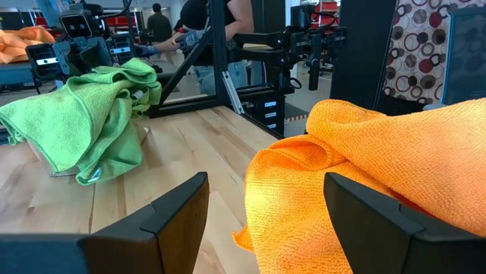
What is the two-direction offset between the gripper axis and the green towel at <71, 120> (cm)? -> 27.1 cm left / 4.3 cm down
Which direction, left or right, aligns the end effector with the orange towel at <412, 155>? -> right
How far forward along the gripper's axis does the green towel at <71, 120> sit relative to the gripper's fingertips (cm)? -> about 25.5 cm
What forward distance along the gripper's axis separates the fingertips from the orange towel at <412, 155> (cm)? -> about 3.8 cm
